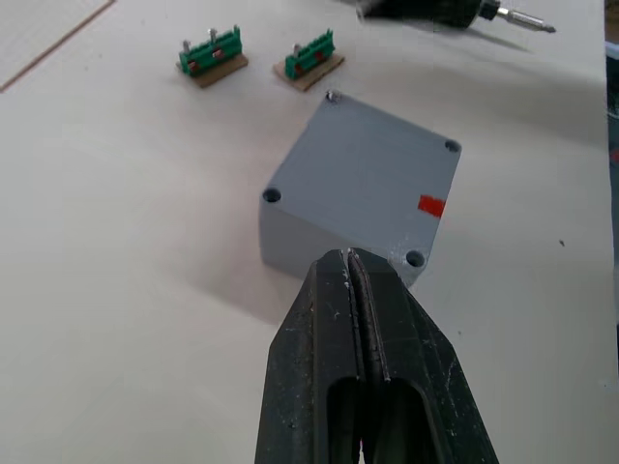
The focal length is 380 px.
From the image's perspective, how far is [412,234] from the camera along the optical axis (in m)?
0.152

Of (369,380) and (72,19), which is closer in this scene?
(369,380)

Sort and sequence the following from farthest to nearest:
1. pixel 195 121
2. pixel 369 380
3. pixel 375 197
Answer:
1. pixel 195 121
2. pixel 375 197
3. pixel 369 380

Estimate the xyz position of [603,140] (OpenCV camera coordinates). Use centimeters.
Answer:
(22.8, -7.2, 29.5)

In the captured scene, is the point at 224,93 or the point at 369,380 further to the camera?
the point at 224,93

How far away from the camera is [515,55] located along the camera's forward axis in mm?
333

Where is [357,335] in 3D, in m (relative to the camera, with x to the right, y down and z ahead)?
(0.008, 0.018, 0.066)

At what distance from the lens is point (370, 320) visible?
67 mm

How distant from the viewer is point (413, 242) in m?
0.150

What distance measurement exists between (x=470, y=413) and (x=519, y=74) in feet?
1.133

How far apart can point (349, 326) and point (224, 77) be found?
24.8 cm

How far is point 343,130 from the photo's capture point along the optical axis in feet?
0.577

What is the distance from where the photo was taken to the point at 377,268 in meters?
0.078

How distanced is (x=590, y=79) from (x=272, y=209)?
0.341 meters

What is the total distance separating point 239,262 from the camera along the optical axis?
0.660 feet

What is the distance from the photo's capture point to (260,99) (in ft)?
0.869

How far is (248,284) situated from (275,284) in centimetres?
1.4
